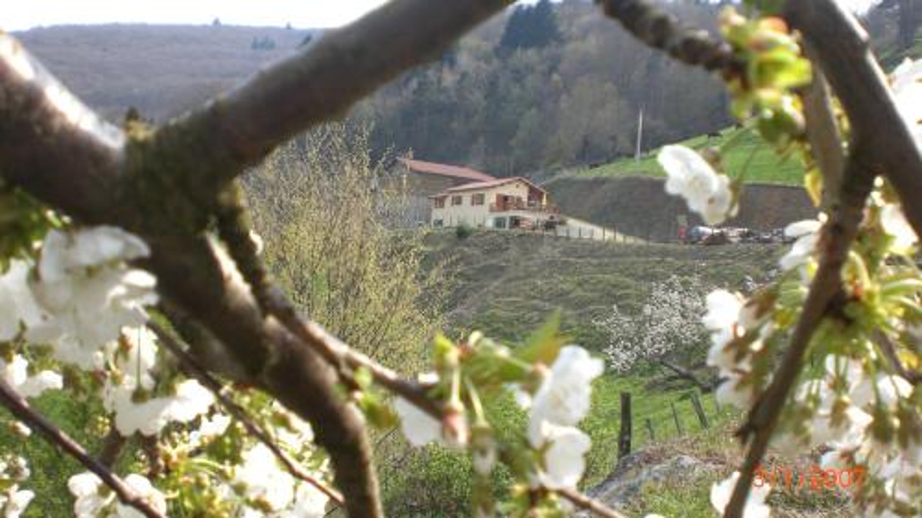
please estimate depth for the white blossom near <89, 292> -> around 0.55 m
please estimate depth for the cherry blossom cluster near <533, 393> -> around 0.55 m
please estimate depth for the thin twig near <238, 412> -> around 0.62 m
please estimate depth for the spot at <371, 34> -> around 0.53 m
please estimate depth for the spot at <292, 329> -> around 0.55 m
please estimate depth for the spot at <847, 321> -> around 0.58 m
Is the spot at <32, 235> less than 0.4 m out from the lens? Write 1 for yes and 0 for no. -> 0
